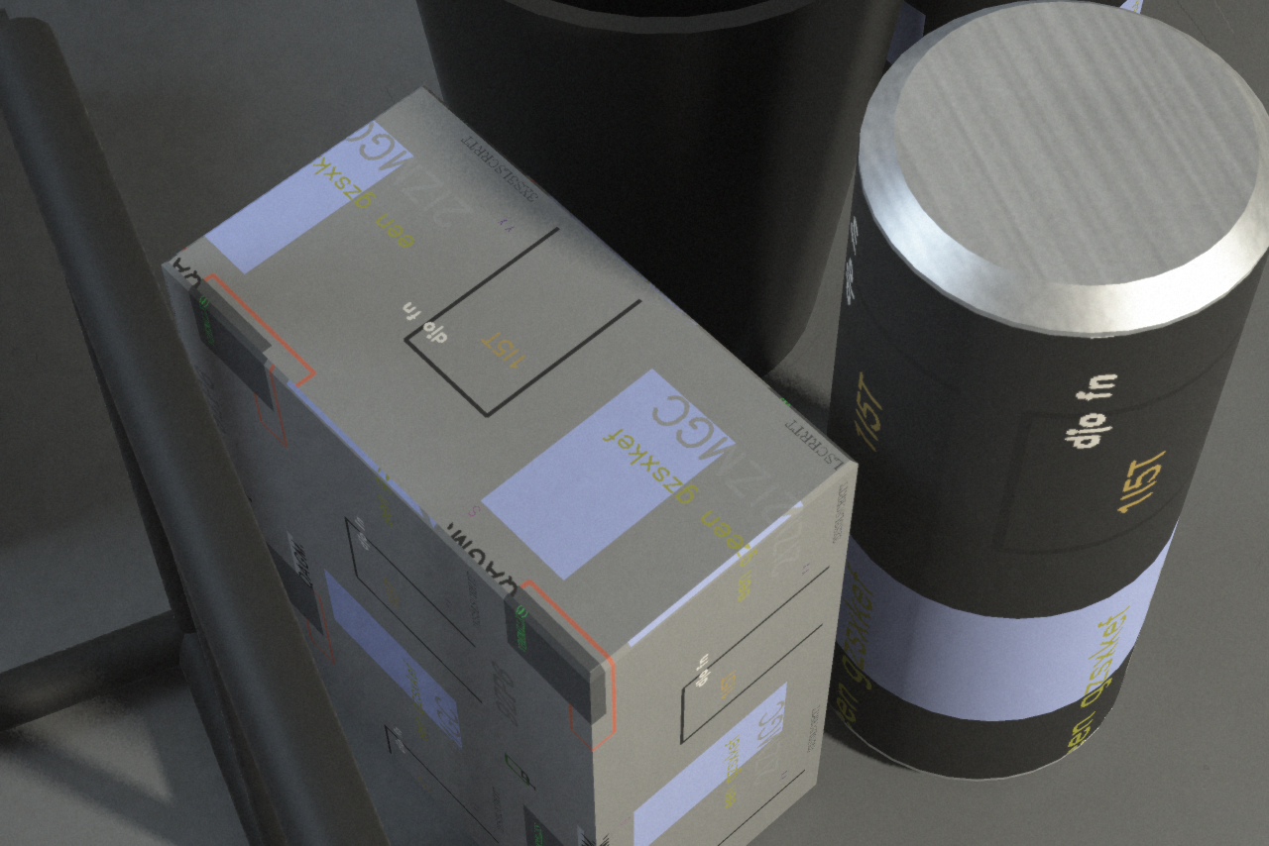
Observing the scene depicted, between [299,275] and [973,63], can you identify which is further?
[299,275]

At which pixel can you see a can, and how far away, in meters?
[1030,368], 0.316 meters

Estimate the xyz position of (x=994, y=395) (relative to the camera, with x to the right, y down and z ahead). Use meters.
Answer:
(0.045, -0.003, 0.323)

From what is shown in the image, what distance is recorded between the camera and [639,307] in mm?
348

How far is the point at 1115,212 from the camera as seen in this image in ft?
1.03

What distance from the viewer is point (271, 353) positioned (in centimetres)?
34.4

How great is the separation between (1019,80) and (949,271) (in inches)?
1.18

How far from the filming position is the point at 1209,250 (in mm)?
310

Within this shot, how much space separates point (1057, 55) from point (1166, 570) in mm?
139

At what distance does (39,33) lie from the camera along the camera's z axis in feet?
0.99

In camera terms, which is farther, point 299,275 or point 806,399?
point 806,399

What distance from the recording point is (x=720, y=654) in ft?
1.13

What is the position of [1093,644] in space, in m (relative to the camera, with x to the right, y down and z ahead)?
(0.068, 0.033, 0.382)

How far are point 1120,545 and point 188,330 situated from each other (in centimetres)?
13.3

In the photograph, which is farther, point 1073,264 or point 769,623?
point 769,623

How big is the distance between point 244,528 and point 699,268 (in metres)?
0.16

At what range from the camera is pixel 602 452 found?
1.101ft

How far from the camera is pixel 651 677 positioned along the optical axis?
33.2 centimetres
